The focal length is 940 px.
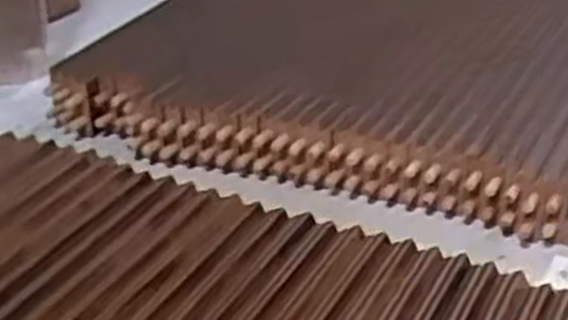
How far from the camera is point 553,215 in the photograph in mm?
647

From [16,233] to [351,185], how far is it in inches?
9.97

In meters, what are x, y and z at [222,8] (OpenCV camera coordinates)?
(-0.057, -0.142, 0.889)

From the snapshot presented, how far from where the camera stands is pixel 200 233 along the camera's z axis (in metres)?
0.601

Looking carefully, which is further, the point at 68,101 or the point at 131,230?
the point at 68,101

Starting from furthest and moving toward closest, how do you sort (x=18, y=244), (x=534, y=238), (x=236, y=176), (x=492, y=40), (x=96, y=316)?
(x=492, y=40), (x=236, y=176), (x=534, y=238), (x=18, y=244), (x=96, y=316)

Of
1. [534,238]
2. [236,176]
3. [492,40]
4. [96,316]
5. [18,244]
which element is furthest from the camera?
[492,40]

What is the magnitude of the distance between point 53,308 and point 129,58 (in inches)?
14.74

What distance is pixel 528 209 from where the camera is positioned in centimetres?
65.4

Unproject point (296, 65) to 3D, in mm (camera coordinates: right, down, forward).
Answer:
(12, -89, 893)

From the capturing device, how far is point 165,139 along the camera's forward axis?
766 mm

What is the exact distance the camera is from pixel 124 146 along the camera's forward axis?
30.91 inches

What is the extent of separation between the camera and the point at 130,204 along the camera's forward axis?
2.056 ft

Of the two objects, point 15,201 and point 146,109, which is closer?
point 15,201

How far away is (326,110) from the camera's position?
0.728 meters

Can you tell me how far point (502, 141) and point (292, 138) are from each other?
0.519 ft

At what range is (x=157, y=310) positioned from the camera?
1.756 ft

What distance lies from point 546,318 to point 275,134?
0.281 metres

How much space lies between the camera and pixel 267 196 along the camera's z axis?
755mm

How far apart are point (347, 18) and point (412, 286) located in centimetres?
41.6

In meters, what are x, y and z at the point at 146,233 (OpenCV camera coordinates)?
(-0.087, 0.046, 0.599)

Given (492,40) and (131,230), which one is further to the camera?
(492,40)

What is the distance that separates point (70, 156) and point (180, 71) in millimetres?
223
